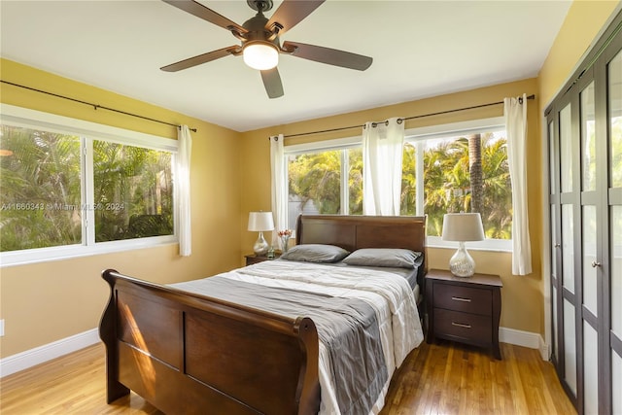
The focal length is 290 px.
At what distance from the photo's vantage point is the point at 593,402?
1596 mm

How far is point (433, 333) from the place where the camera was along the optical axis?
9.15ft

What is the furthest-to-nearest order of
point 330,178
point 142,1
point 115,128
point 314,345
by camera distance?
point 330,178, point 115,128, point 142,1, point 314,345

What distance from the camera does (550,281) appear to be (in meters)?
2.48

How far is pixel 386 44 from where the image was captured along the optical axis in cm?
221

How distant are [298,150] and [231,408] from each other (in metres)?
3.35

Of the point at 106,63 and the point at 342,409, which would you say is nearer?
the point at 342,409

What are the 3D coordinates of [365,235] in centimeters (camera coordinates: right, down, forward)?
(64, 33, 336)

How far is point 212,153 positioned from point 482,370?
406 cm

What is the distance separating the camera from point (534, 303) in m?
2.79

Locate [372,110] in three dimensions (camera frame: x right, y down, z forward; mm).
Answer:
(775, -1221, 3617)

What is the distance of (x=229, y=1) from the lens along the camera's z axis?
1738 millimetres

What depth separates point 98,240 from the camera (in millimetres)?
3061

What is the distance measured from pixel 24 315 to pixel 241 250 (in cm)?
264

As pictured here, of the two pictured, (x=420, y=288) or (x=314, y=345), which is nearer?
(x=314, y=345)

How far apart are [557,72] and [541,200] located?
1.12 m

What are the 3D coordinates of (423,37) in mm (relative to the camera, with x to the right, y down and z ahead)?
(827, -1253, 2121)

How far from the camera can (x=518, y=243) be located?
2.71 m

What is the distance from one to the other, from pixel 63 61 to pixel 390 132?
3185 mm

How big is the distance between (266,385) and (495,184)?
9.69 ft

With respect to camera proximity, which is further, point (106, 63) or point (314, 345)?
point (106, 63)

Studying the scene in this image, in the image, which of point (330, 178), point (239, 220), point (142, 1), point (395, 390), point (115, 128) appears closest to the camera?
point (142, 1)

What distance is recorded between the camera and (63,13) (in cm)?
186
